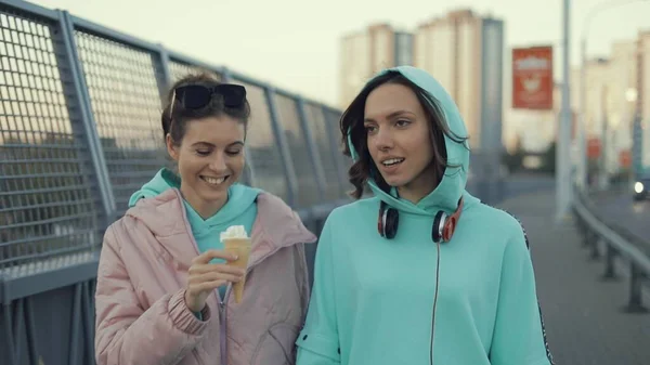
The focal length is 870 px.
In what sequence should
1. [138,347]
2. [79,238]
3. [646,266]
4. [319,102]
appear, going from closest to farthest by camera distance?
[138,347], [79,238], [646,266], [319,102]

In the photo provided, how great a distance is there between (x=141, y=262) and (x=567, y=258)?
12251 mm

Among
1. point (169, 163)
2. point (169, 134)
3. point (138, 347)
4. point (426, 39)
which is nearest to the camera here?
point (138, 347)

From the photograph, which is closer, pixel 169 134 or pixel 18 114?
pixel 169 134

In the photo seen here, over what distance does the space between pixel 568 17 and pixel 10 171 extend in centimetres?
2153

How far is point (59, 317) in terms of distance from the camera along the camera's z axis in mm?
3758

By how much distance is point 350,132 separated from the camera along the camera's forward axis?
2814 mm

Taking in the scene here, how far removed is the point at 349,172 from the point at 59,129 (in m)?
1.78

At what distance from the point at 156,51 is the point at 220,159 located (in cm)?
303

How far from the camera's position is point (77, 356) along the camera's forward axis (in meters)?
3.82

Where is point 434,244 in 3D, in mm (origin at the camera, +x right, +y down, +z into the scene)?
(315, 177, 2482)

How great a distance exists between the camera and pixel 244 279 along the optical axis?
92.1 inches

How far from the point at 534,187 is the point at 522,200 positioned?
1390cm

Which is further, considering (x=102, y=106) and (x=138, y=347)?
(x=102, y=106)

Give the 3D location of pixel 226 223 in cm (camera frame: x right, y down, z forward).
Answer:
(-30, 13, 269)

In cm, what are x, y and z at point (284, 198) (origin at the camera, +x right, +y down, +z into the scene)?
(-40, 16, 862)

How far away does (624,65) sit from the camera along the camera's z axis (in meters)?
26.5

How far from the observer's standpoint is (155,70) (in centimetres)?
547

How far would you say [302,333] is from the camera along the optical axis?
102 inches

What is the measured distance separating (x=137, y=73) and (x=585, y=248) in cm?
1221

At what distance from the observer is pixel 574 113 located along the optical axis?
45.7 metres

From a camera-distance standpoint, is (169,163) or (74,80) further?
(74,80)

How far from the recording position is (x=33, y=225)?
3729 millimetres
